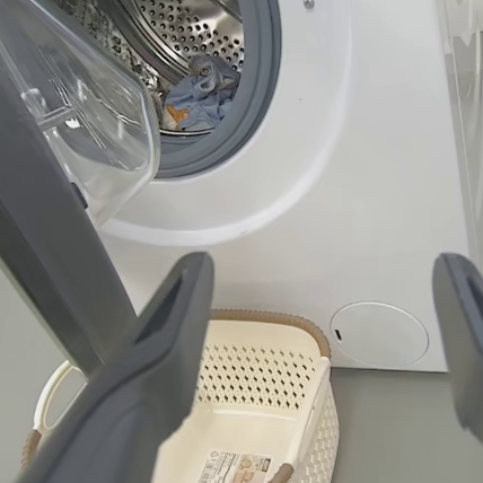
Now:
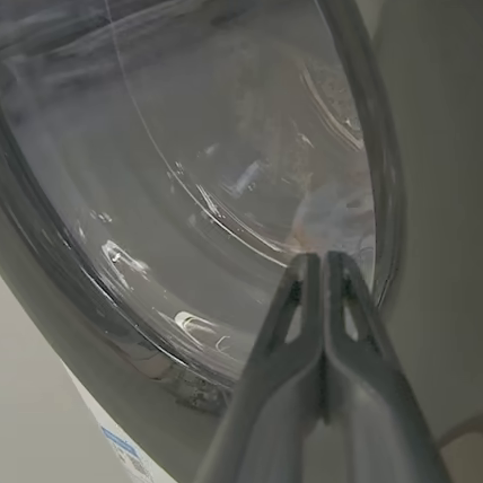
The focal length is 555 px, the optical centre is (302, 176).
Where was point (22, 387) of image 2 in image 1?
out of view
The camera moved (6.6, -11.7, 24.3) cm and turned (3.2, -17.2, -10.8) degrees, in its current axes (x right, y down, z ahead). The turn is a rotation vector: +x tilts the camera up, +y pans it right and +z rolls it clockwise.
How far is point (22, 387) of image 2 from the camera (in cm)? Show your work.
Match in image 1: out of view, so can't triangulate
Estimated depth ~ 87.1 cm
